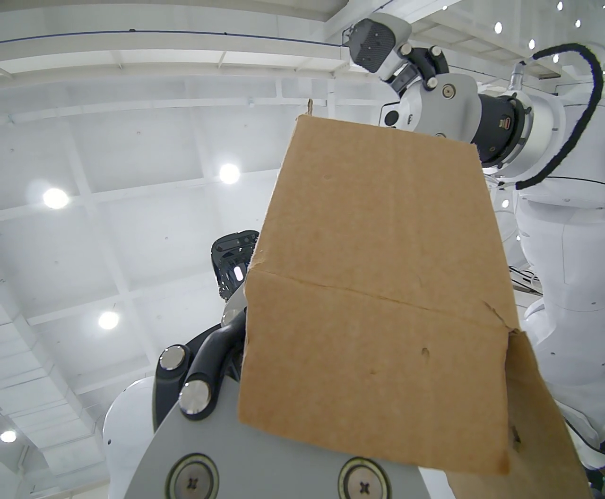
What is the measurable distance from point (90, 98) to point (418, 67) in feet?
13.04

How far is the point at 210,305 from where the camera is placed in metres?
3.99

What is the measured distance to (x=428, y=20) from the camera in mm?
2846

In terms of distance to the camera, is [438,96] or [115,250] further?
[115,250]

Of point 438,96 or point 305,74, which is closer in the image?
point 438,96

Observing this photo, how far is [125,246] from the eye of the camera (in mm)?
3362

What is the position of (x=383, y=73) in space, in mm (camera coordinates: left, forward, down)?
(-84, 192, -150)

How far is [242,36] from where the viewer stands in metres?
2.55

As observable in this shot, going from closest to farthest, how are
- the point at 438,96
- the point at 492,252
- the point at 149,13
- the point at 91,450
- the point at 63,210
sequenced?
the point at 492,252 < the point at 438,96 < the point at 149,13 < the point at 63,210 < the point at 91,450

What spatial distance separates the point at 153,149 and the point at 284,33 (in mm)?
2411

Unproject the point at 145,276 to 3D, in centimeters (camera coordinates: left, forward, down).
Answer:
(223.6, 356.1, 54.6)

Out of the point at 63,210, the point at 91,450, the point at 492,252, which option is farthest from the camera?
the point at 91,450

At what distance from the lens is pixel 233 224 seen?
3.59 metres

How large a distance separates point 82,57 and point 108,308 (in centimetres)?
346.1

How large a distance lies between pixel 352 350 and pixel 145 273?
4.17m

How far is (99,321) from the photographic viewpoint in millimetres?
3662

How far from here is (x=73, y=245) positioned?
3.27 metres

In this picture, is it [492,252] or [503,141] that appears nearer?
[492,252]

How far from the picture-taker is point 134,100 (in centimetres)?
280.7

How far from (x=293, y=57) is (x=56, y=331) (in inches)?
216.59

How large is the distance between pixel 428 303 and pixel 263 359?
0.05 m

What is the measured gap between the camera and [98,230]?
321.3 cm

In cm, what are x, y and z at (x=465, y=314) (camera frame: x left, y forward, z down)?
(-5.1, 6.2, 2.1)
